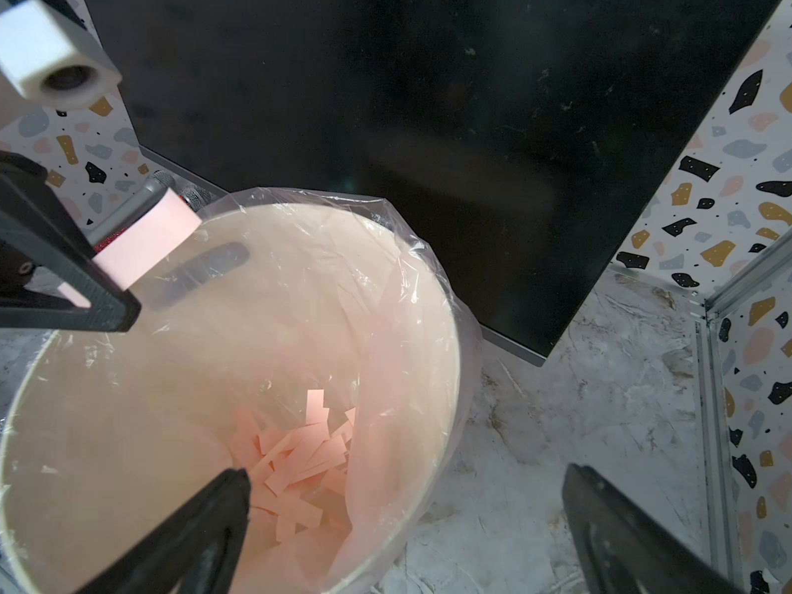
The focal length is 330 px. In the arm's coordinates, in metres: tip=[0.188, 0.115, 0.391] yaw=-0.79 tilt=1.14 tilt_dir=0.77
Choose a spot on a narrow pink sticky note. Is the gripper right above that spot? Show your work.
Narrow pink sticky note: pixel (149, 240)
Going straight down, the gripper lands at: (405, 522)
Error right in the image ≈ -0.128 m
Error up in the image ≈ 0.099 m
Image right, in the arm's axes = (cos(yaw), sin(yaw)) = (cos(-0.79), sin(-0.79)) = (0.704, -0.710)
Image up, in the arm's axes = (-sin(yaw), cos(yaw)) = (0.710, 0.704)
Move = error right × image right + error up × image up = -0.128 × (0.704, -0.710) + 0.099 × (0.710, 0.704) = (-0.020, 0.161) m
Goal = tip + move = (0.188, 0.115) + (-0.020, 0.161) = (0.168, 0.276) m
Length of the move = √((-0.020)² + 0.161²) = 0.162 m
Lined up (within 0.02 m)? 0.162 ≥ 0.02, so no
